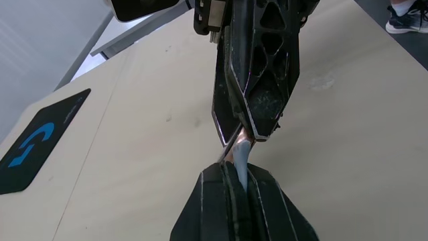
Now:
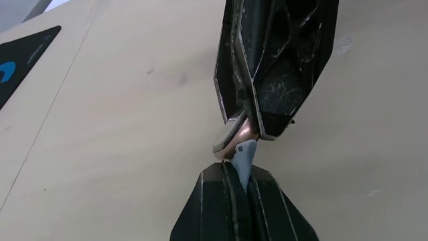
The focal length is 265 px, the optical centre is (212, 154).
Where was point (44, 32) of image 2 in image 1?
[76, 95]
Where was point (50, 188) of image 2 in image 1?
[90, 226]
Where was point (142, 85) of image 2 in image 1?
[162, 131]
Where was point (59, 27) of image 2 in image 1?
[89, 90]
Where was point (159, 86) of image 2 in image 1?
[177, 130]
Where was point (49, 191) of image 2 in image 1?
[89, 229]
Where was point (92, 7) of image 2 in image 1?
[116, 70]
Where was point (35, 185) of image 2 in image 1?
[77, 225]
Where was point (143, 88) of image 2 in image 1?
[163, 133]
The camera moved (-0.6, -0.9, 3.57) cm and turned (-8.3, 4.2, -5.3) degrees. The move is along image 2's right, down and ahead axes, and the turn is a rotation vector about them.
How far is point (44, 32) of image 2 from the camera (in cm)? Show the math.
Match in image 1: (76, 95)
Lens distortion: small
Corrected for the turn = (76, 95) rotated by (8.3, -4.2, 5.3) degrees = (51, 35)
Disparity in x = 51 - 44 = 7 px, too small to triangulate
Estimated depth ≈ 49.9 cm
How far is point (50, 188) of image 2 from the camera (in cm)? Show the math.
Match in image 1: (90, 226)
Lens distortion: small
Corrected for the turn = (90, 226) rotated by (8.3, -4.2, 5.3) degrees = (65, 176)
Disparity in x = 65 - 50 = 15 px
Pixels from centre = 65 - 212 = -147 px
Depth = (focal length · move right - pixels from centre · move ahead) / disparity = (265 · (-0.6) - (-147) · 3.57) / 15 = (-159 - (-524.79)) / 15 = 365.79 / 15 = 24.4 cm
